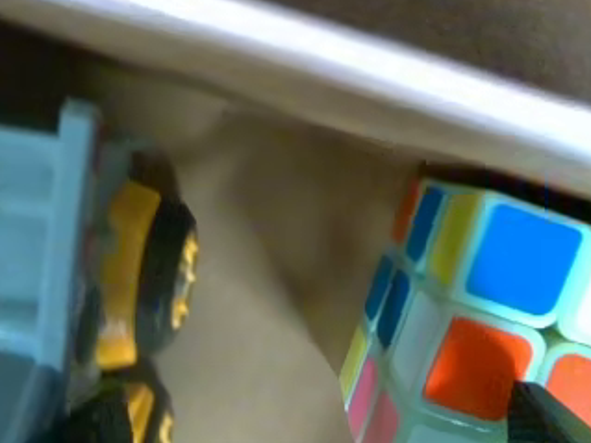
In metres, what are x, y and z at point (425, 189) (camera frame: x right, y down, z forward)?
(0.029, -0.007, 0.132)

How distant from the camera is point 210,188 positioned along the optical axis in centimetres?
14.9

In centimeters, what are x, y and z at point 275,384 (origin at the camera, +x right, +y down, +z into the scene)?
(-0.5, 4.1, 15.5)

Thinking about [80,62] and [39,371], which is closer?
[39,371]

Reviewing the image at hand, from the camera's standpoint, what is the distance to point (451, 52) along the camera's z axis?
5.82 inches

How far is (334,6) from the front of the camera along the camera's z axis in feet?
0.478

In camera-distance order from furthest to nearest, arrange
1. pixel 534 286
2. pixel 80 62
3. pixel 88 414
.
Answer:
pixel 80 62 → pixel 534 286 → pixel 88 414

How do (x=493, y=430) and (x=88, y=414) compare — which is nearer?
(x=88, y=414)

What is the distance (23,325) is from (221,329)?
6.2 cm

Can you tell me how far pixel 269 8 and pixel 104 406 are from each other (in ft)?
0.327

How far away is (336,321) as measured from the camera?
0.153 meters

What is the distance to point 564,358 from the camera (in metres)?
0.105

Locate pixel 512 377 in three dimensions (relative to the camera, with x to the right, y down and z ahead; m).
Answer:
(0.038, 0.027, 0.105)

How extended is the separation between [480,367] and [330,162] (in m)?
0.064

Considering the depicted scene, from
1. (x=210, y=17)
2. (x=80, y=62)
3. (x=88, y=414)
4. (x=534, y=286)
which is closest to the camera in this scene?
(x=210, y=17)

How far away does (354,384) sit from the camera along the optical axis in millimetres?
142

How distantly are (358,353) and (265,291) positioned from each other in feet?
0.090

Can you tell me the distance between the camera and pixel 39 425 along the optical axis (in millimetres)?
94

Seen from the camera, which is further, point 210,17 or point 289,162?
point 289,162

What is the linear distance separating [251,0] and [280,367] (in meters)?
0.092

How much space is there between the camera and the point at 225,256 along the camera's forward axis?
0.151 meters

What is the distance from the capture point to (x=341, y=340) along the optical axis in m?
0.154
